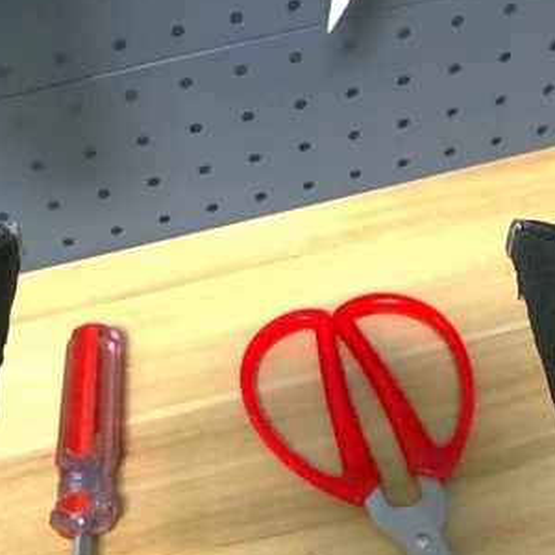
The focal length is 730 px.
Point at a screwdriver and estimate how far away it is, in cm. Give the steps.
Location: (89, 450)
Opposite edges: (58, 471), (119, 476)
Apparent size = √((119 − 58)² + (476 − 471)²) = 61 px
Physical size ≈ 2.2 cm
Distance from the camera = focal length × physical size ÷ apparent size = 730 × 2.2 ÷ 61 = 26.3 cm
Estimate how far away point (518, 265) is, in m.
0.103
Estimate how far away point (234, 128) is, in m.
0.332
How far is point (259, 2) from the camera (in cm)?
29.4
